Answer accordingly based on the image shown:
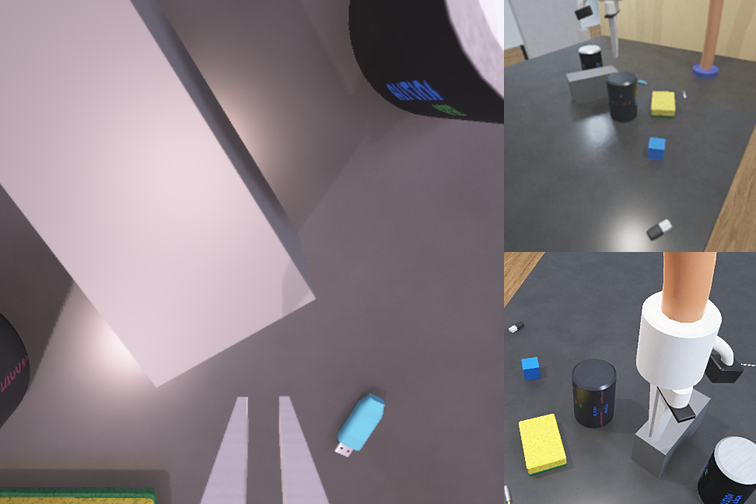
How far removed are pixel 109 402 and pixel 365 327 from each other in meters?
0.128

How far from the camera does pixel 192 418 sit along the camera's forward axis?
244mm

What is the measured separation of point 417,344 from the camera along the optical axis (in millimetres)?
230

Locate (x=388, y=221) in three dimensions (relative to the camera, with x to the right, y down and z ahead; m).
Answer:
(0.059, -0.013, 0.214)

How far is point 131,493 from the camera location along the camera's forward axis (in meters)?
0.252

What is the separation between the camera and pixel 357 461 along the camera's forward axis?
250 mm

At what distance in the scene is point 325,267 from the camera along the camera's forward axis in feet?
0.723

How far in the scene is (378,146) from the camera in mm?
205

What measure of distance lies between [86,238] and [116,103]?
0.038 meters

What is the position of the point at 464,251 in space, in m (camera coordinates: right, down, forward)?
(0.093, -0.001, 0.217)

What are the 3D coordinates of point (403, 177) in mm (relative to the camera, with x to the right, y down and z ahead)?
(63, -31, 208)

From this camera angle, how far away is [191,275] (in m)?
0.143

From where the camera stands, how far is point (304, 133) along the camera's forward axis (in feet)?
0.669

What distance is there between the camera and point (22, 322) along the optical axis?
0.231 metres
